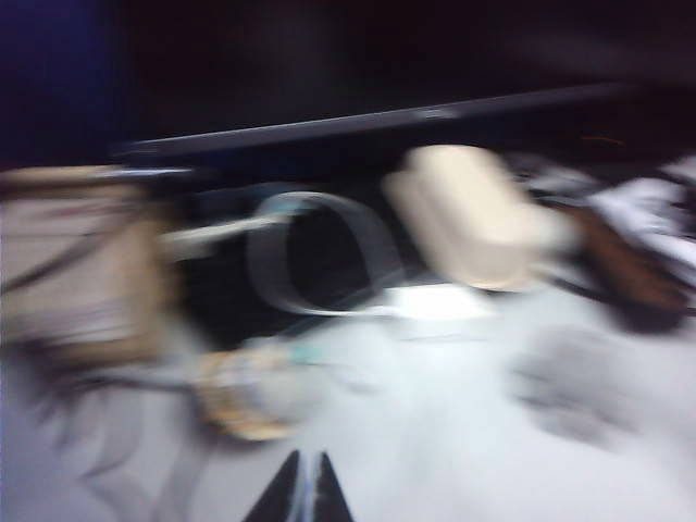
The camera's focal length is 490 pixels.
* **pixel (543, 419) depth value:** 0.383 m.
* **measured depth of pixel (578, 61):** 0.607 m.
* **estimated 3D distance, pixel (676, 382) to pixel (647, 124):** 0.462 m.
